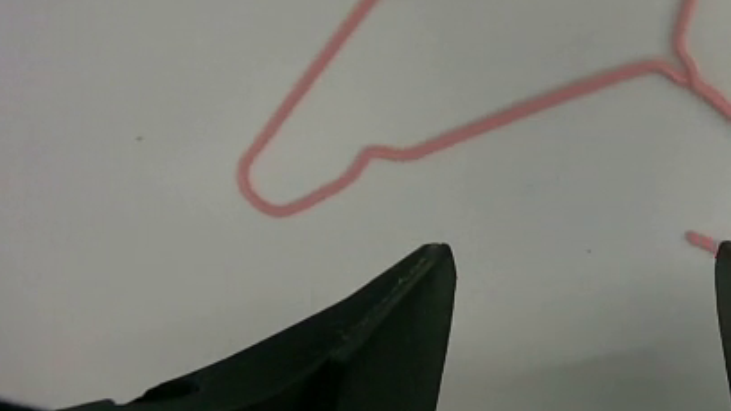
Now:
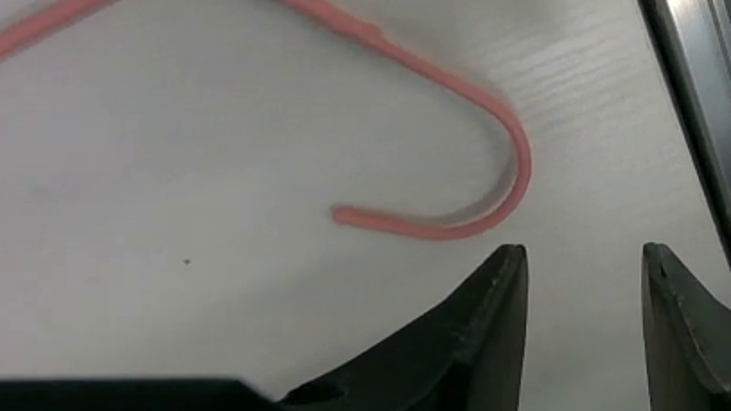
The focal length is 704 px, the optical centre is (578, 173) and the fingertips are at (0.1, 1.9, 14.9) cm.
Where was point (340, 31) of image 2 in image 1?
[727, 116]
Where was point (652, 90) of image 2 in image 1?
out of view
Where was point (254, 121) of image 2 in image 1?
[660, 165]
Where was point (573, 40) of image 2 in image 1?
out of view
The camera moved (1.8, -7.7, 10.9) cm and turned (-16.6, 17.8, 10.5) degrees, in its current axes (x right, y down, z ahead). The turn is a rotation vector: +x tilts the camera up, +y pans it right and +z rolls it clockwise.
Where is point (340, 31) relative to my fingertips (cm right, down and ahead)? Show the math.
Same point in image 1: (727, 116)
Lens distortion: small
Without the rotation = (727, 116) rotated by (16.6, -17.8, -10.5) degrees = (475, -106)
Shift in y = -106 − 31 = -137 px
Pixels from centre = -106 − 173 = -279 px
Depth = (focal length × move down − pixels from centre × move ahead) ÷ shift = (704 × (-7.7) − (-279) × 10.9) ÷ (-137) = (-5420.8 − (-3041.1)) ÷ (-137) = -2379.7 ÷ (-137) = 17.4 cm
Right of the camera = (x − centre x) × depth ÷ focal length = (340 − 578) × 17.4 ÷ 704 = -5.9 cm
Down from the camera = (y − centre y) × depth ÷ focal length = (31 − 173) × 17.4 ÷ 704 = -3.5 cm
Offset = (right, down, depth) − fingertips = (-5.9, -3.5, 17.4) − (0.1, 1.9, 14.9) = (-6.0, -5.4, 2.5) cm
Between the fingers? no
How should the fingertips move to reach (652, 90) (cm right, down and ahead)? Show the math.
Same point in image 1: out of view, so can't triangulate
Depth by eye ≈ 20.1 cm
Right of the camera = (x − centre x) × depth ÷ focal length = (652 − 578) × 20.1 ÷ 704 = 2.1 cm
Down from the camera = (y − centre y) × depth ÷ focal length = (90 − 173) × 20.1 ÷ 704 = -2.4 cm
Offset = (right, down, depth) − fingertips = (2.1, -2.4, 20.1) − (0.1, 1.9, 14.9) = (2.0, -4.3, 5.2) cm
Between the fingers? no
